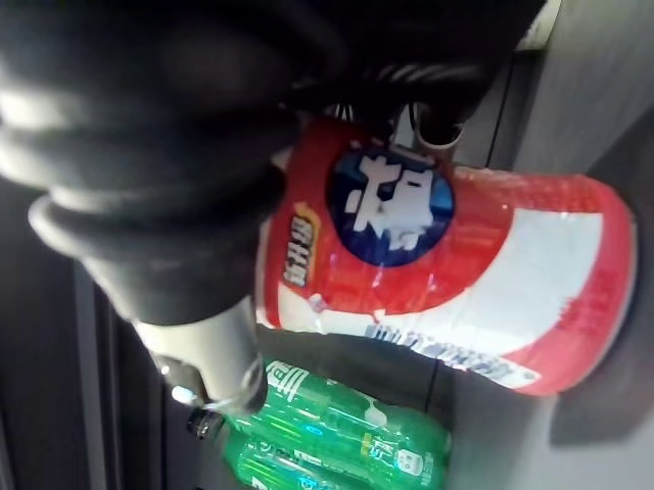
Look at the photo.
| depth excess of pixel [366, 133] over pixel [219, 264] | 0.023 m |
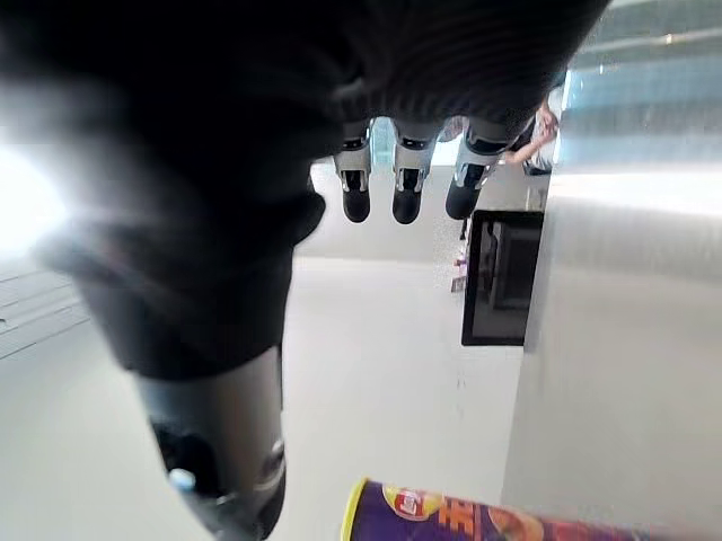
| depth excess of pixel [474, 150] over pixel [436, 64] | 0.074 m |
